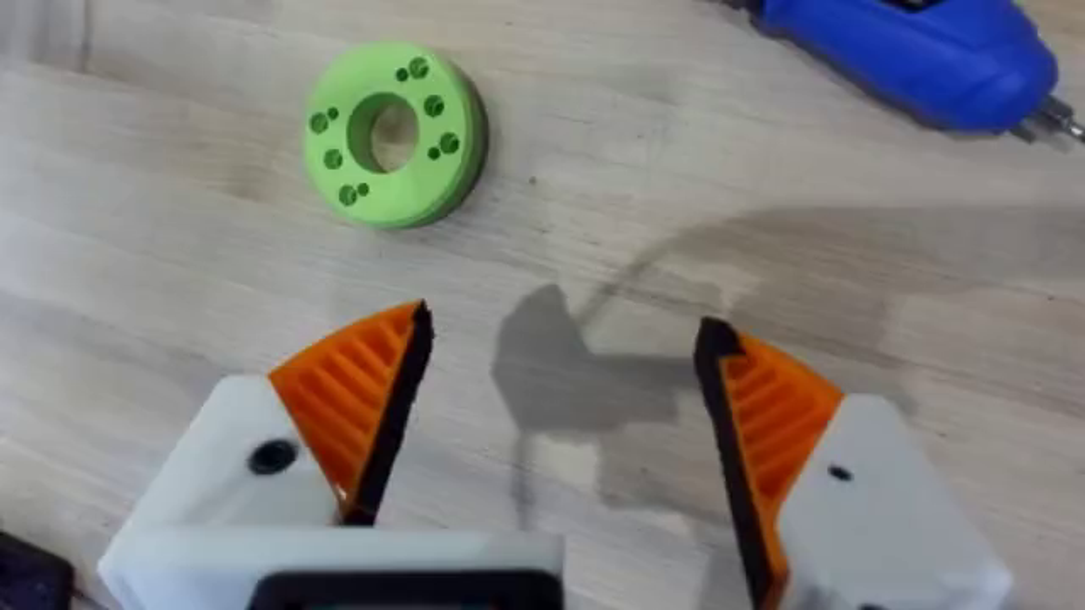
Operator: Pick the farther one: the green disc or the blue screwdriver.
A: the green disc
B: the blue screwdriver
Robot: A
Operator: Any idea how wide the green disc is?
A: 89 mm
B: 47 mm
Robot: A
